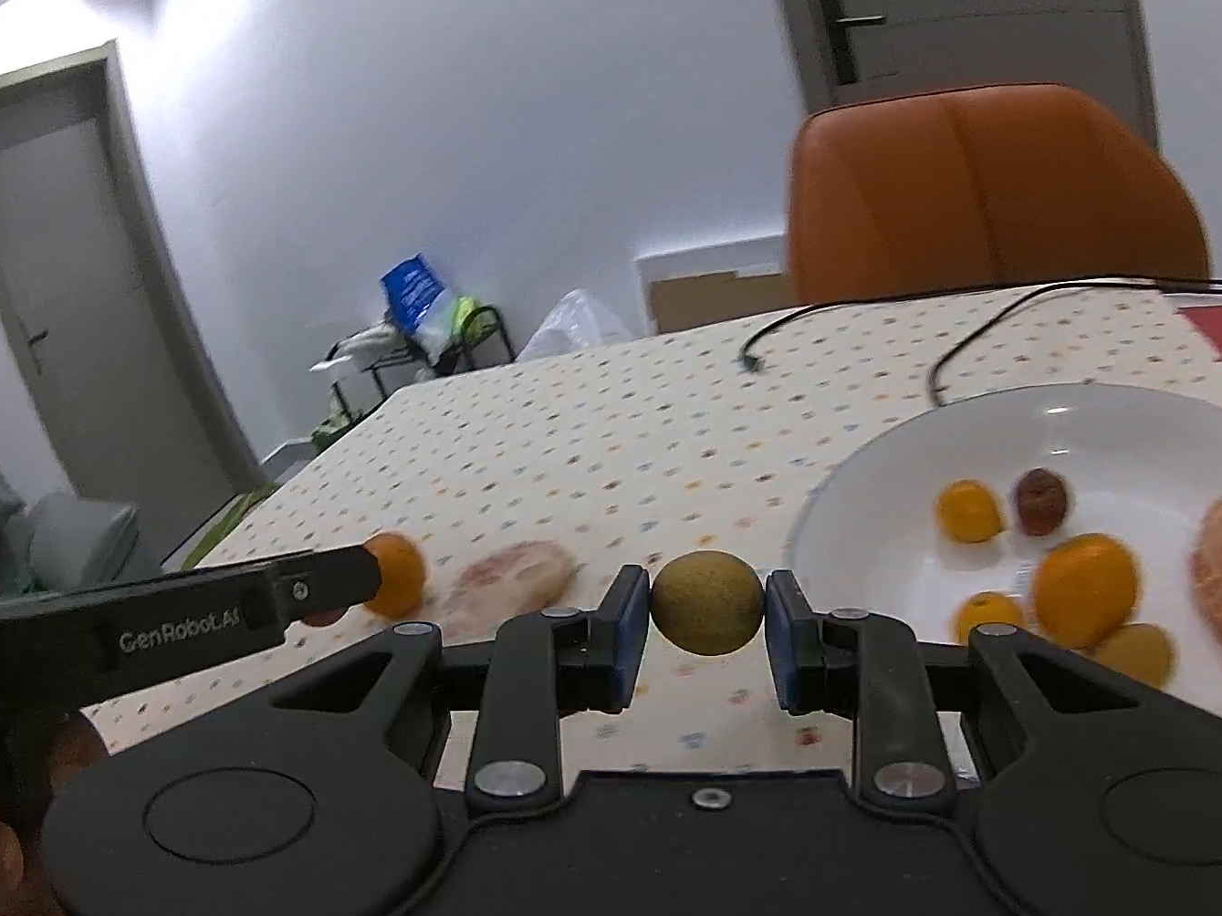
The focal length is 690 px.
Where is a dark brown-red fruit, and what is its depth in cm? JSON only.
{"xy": [1042, 500], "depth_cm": 24.1}
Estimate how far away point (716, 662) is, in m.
0.241
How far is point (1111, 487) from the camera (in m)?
0.252
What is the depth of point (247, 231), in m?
2.068
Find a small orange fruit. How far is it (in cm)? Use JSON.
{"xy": [968, 510], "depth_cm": 25.0}
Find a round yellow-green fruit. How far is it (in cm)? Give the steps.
Position in the image: (706, 601)
Edge pixels: (707, 550), (707, 656)
Size in pixels = 656 - 550 = 106 px
Real size ~ 2.1 cm
Depth = focal length * real size / size in pixels = 690 * 2.1 / 106 = 13.7 cm
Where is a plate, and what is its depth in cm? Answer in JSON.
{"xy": [911, 456], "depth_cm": 27.7}
